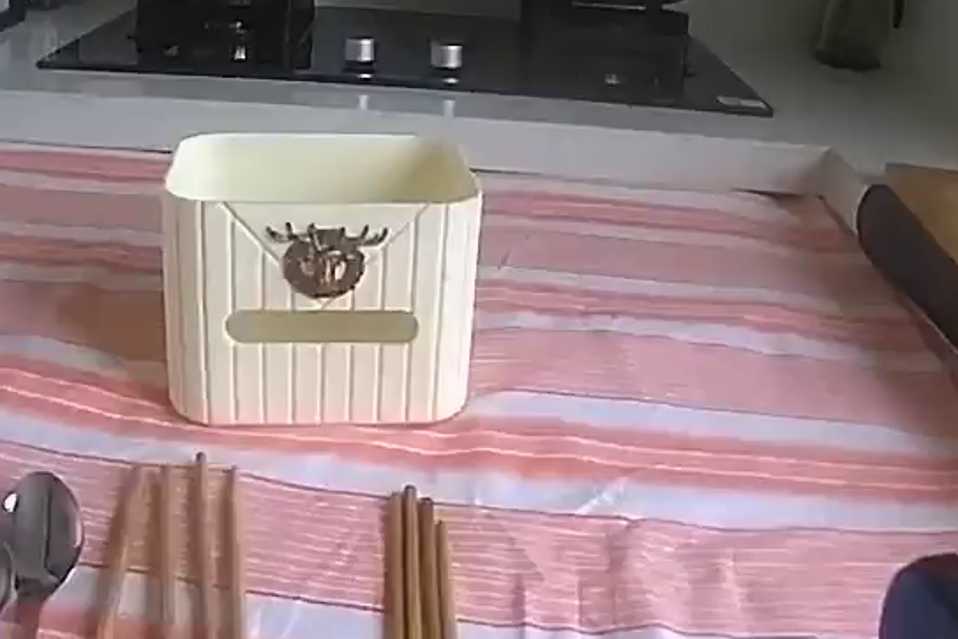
Would you be wrong to say the cream utensil holder @ column 316, row 262 is in neither the centre nor the left of the picture? yes
Suppose a robot drags the cream utensil holder @ column 316, row 262 a little to the left. Relative to the image, is that toward the centre or away from the centre? away from the centre
